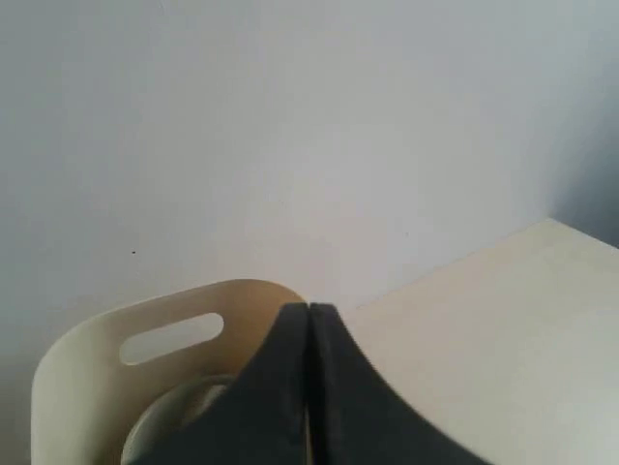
**Of the surface at (140, 68) and the surface at (325, 317), which lies nearer to the camera?**
The surface at (325, 317).

**Which is nearer to the camera, would you say: the surface at (130, 167) or the surface at (359, 219)?**
The surface at (130, 167).

**Tell me if the surface at (607, 359) is farther away than the surface at (256, 175).**
Yes.

